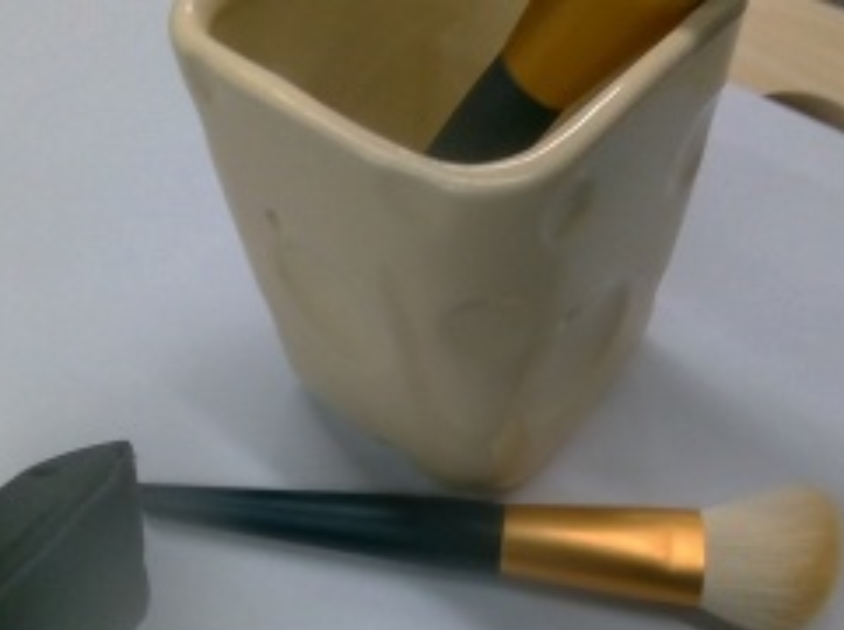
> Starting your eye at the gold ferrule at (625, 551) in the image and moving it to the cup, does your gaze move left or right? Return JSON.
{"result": "left"}
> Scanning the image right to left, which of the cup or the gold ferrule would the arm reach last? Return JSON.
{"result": "the cup"}
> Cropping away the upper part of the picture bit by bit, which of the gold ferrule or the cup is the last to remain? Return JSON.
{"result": "the gold ferrule"}
